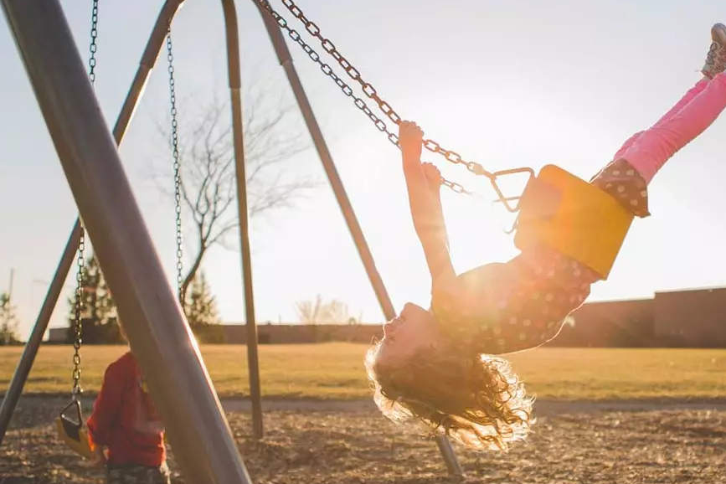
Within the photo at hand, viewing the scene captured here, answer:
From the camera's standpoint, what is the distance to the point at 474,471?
7.03 meters

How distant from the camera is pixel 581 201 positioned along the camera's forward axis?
10.3ft

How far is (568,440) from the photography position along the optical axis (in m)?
8.90

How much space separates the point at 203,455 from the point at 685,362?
26.5m

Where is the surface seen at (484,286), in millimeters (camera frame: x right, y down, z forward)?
(496, 184, 3206)

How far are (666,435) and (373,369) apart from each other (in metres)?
6.70

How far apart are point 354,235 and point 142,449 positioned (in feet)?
7.71

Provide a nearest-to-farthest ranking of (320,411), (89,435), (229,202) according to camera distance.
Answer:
1. (89,435)
2. (320,411)
3. (229,202)

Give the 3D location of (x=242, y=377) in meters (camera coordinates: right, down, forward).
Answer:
(-2.69, 3.11, 18.82)

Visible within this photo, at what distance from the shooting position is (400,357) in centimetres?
342

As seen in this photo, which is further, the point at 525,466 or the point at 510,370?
the point at 525,466

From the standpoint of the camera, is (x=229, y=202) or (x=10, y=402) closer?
(x=10, y=402)

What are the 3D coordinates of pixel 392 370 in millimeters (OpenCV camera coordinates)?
(133, 557, 3459)

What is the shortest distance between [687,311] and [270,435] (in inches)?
1497

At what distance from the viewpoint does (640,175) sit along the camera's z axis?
3191mm

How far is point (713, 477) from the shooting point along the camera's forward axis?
5.99 m

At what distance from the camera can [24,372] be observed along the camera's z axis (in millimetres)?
6627

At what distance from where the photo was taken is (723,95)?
11.1ft

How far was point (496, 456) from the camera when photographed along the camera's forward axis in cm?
767

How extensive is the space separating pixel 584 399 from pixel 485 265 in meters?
11.4

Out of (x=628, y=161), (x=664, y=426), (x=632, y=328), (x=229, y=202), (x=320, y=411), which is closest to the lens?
(x=628, y=161)

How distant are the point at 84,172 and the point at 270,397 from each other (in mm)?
13262

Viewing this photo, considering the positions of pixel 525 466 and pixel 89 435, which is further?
pixel 525 466
